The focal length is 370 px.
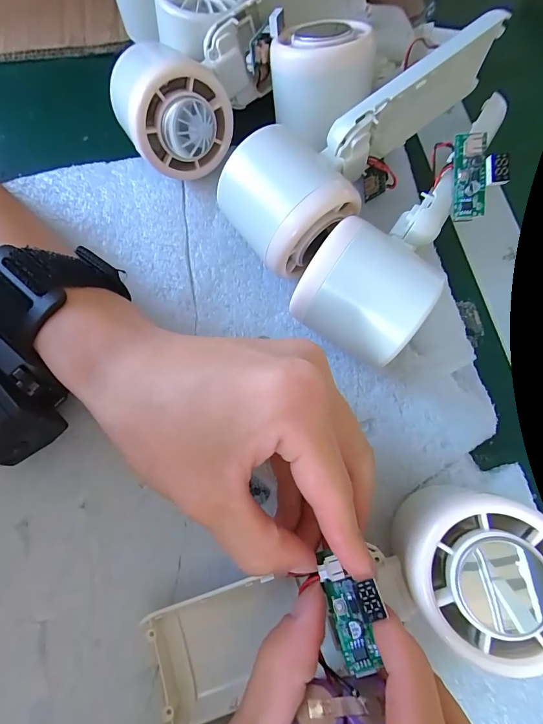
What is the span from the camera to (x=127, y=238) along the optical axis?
217 millimetres

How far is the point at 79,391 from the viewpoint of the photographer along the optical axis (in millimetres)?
135

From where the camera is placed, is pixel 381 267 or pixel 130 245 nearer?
pixel 381 267

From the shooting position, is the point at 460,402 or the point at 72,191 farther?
the point at 72,191

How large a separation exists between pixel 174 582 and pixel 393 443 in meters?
0.125

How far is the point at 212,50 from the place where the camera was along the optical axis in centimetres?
20.0

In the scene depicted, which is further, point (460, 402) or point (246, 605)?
point (460, 402)

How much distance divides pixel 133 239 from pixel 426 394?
0.187m

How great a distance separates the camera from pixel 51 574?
0.170 metres

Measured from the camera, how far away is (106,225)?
21.9 cm

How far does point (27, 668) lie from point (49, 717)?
21 mm

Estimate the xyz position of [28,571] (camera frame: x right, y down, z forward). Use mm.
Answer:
(-112, 96, 170)

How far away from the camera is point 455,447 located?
188mm

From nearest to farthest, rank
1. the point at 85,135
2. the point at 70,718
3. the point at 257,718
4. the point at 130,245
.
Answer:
the point at 257,718 → the point at 70,718 → the point at 130,245 → the point at 85,135

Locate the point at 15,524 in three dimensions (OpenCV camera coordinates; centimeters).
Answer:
(-12.1, 7.7, 17.4)

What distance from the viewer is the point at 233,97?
22.0 cm

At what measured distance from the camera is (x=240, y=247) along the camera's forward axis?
0.716 ft

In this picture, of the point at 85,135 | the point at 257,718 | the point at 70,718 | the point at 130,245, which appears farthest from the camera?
the point at 85,135

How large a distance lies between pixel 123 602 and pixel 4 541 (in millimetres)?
63

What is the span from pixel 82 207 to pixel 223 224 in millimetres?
85

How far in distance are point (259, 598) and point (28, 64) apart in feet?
1.227

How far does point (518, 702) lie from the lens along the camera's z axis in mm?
161

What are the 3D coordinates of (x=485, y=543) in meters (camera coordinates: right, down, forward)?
(0.074, 0.063, 0.128)
